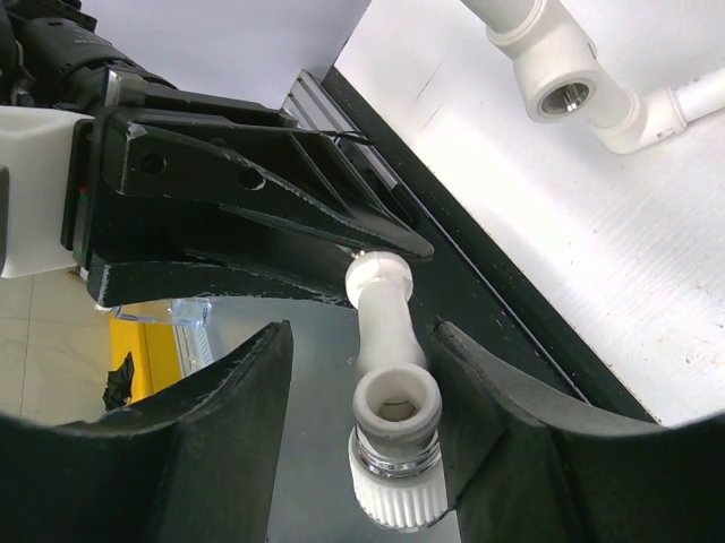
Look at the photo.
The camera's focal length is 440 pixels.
Prompt: Checking: how far is the surface at (573, 312) from the surface at (193, 165)?
a) 20.9 cm
b) 30.2 cm
Response: b

Prompt: Please identify which of the surface at (296, 33) and the surface at (193, 165) is nearest the camera.
a) the surface at (296, 33)
b) the surface at (193, 165)
Response: b

Prompt: Give me the depth of the surface at (120, 336).
a) 87.0 cm
b) 254.3 cm
c) 124.4 cm
d) 177.9 cm
Response: b

Prompt: How far away from the viewer does the surface at (489, 253) sit?
a) 26.3 cm
b) 17.0 cm
c) 40.7 cm
d) 11.0 cm
Response: c

Prompt: Depth-wise, which is further back, the surface at (330, 151) or the surface at (433, 508)?
a) the surface at (433, 508)
b) the surface at (330, 151)
Response: b

Prompt: Along the viewing direction, how far away is the surface at (573, 312)?
a) 34.2 cm
b) 13.1 cm
c) 55.1 cm
d) 21.2 cm
Response: a

Prompt: Can you estimate how far the surface at (120, 336) is from the surface at (296, 33)?
a) 1224.5 cm
b) 411.9 cm
c) 710.2 cm
d) 238.9 cm
Response: d

